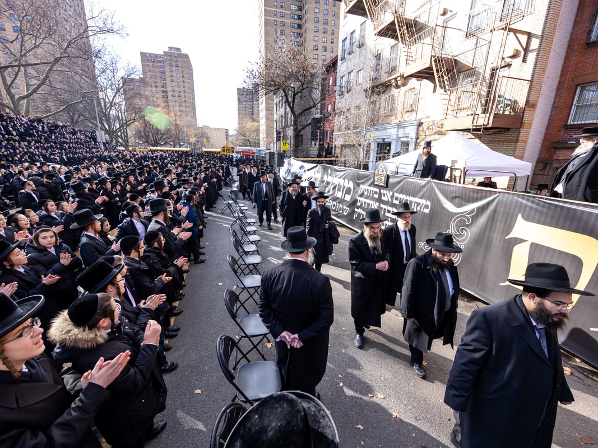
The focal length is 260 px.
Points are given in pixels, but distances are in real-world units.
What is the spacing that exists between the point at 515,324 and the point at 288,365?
2.18m

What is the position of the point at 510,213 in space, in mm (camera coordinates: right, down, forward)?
(3895, -204, 4741)

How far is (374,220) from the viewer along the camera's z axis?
415cm

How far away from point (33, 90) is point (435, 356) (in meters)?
39.5

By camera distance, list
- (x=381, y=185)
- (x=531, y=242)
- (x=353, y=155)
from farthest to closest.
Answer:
1. (x=353, y=155)
2. (x=381, y=185)
3. (x=531, y=242)

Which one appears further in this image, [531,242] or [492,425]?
[531,242]

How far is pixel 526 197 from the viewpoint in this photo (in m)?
4.50

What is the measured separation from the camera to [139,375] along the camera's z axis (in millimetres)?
2198

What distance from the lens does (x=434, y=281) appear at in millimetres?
3433

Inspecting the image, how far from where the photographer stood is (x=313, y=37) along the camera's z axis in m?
76.3

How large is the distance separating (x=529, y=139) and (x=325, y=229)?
1201cm

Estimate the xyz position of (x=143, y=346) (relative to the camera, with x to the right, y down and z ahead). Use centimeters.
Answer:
(-134, 106, 230)

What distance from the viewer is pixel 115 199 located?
30.3 feet

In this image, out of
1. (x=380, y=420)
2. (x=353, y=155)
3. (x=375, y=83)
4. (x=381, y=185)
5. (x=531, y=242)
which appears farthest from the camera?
(x=353, y=155)

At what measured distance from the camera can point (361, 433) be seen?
2955 millimetres

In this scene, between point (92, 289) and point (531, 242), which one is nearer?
point (92, 289)

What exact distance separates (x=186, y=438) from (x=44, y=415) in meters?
1.73

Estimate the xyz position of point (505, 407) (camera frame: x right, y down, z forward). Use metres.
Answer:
(1.67, 1.48, 2.07)

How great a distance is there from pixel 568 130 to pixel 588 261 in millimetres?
11075

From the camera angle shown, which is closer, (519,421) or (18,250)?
(519,421)

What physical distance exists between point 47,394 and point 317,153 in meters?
45.7

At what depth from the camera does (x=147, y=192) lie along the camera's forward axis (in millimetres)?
10649

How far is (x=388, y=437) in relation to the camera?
2.91m
